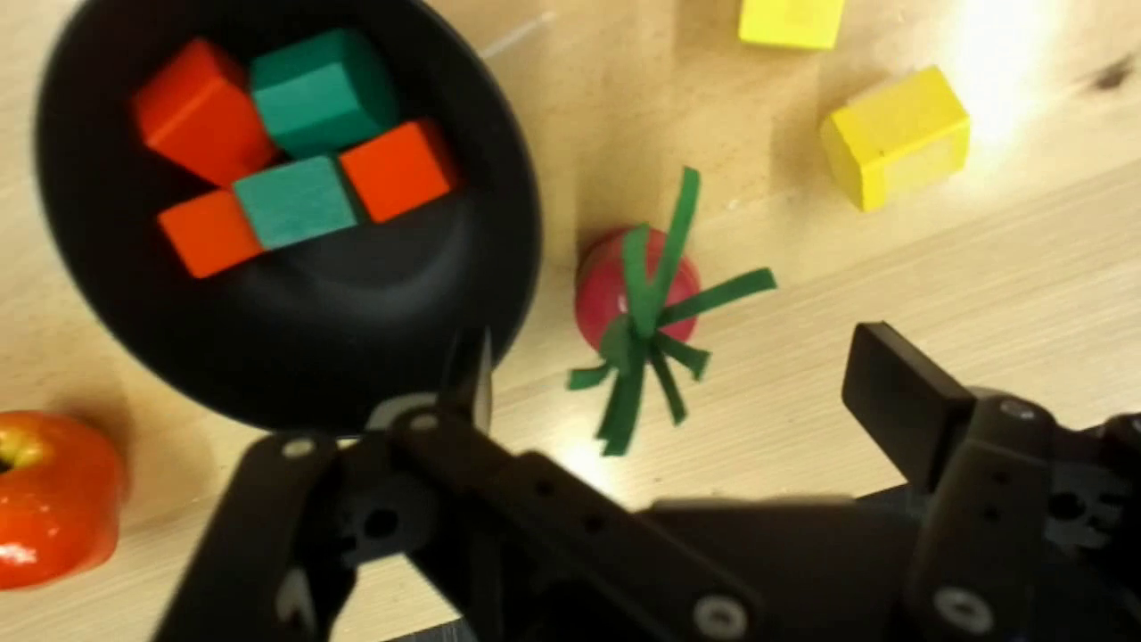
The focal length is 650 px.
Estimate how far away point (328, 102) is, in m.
0.221
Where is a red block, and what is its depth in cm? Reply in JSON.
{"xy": [196, 112], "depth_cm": 22.6}
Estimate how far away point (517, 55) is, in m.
0.264
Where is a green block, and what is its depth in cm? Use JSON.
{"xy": [323, 87], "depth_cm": 21.9}
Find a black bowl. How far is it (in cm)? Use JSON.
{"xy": [307, 335], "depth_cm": 29.7}
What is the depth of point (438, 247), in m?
0.294
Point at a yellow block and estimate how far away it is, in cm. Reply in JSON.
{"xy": [897, 136], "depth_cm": 24.0}
